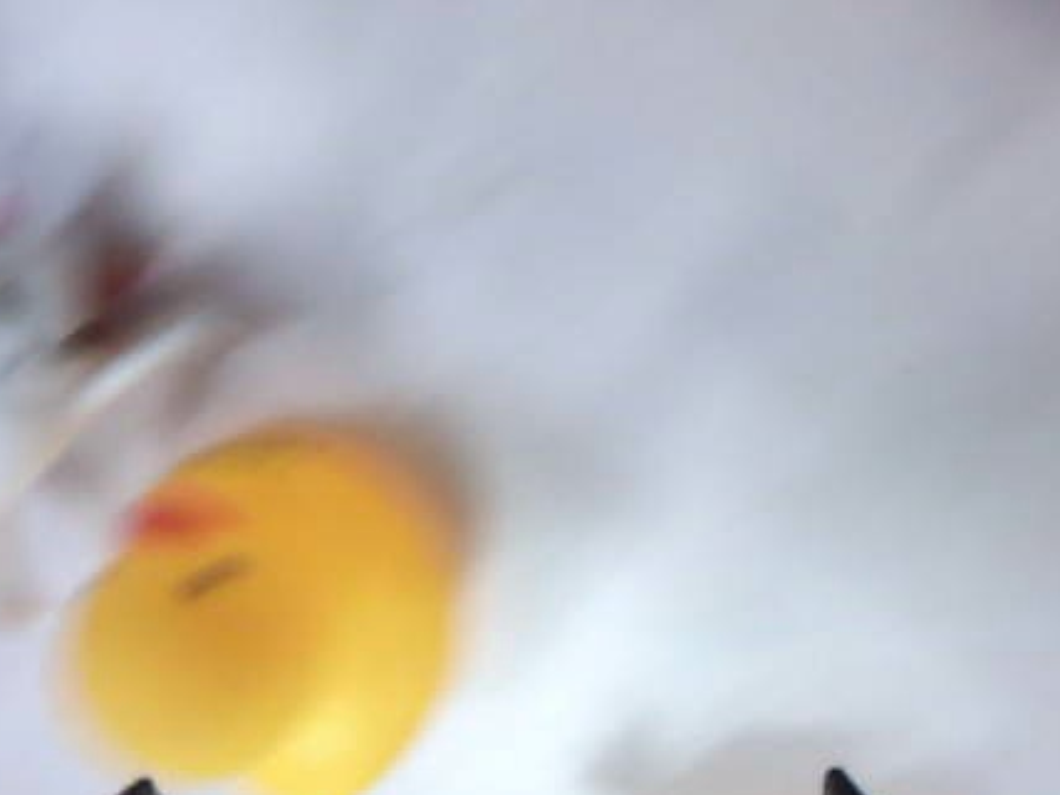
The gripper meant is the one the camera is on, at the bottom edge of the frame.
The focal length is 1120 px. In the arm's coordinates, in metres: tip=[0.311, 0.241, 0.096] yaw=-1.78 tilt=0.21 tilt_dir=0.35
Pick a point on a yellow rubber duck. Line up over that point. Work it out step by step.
Yellow rubber duck: pixel (261, 640)
Going straight down, the gripper lands at: (601, 464)
Offset right in the picture ≈ -0.032 m
Offset up in the picture ≈ -0.004 m
Picture right, in the arm's axes = (cos(yaw), sin(yaw)) = (cos(-1.78), sin(-1.78)) = (-0.208, -0.978)
Picture up, in the arm's axes = (-sin(yaw), cos(yaw)) = (0.978, -0.208)
Move = offset right × picture right + offset up × picture up = -0.032 × (-0.208, -0.978) + (-0.004) × (0.978, -0.208) = (0.003, 0.032) m
New position = tip + move = (0.311, 0.241) + (0.003, 0.032) = (0.314, 0.273) m
Length of the move = √(0.003² + 0.032²) = 0.032 m
Lined up before the move (within 0.02 m)? 0.032 ≥ 0.02, so no
